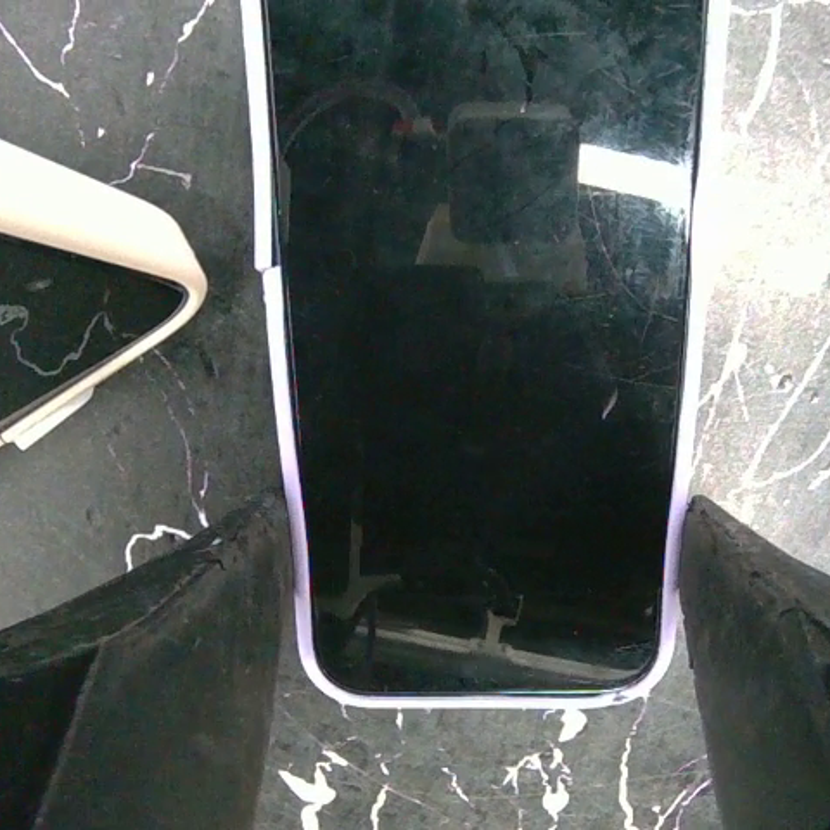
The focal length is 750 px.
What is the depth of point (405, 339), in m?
0.13
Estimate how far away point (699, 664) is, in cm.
12.8
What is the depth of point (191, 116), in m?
0.13
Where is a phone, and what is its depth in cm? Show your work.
Pixel: (474, 128)
Edges: (272, 353), (699, 353)
Size in the image = 699 - 272 = 427 px
Real size ~ 7.5 cm
Distance from the camera = focal length * real size / size in the image = 750 * 7.5 / 427 = 13.2 cm
